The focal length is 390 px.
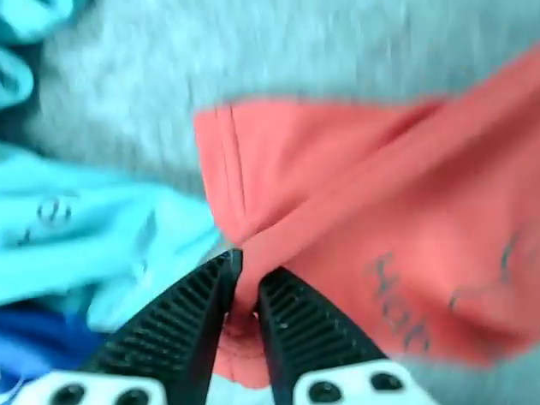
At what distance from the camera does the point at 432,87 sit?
181 mm

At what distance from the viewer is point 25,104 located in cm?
20.0

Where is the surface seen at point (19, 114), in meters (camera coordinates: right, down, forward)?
(-0.132, -0.046, 0.201)

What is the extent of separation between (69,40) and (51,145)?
54mm

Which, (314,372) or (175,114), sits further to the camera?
(175,114)

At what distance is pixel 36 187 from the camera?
18.3 cm

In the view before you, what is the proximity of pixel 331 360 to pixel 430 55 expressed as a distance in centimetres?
15.0

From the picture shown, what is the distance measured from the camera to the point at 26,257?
17.6cm

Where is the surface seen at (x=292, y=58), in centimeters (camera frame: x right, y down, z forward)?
(1.1, -6.8, 18.5)

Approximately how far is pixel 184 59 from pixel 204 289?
12.6cm

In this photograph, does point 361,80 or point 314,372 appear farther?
point 361,80

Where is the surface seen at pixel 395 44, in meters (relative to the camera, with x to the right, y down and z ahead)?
(0.057, -0.072, 0.179)

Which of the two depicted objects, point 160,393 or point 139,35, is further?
point 139,35

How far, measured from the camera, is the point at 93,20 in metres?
0.19

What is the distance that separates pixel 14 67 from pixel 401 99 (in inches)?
7.33

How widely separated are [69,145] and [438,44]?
18.7 cm

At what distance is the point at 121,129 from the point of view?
19.8cm

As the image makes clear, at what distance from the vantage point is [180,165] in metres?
0.20

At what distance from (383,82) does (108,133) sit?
13.9 centimetres

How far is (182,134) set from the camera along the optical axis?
0.20 m

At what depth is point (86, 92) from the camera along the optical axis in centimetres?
19.6
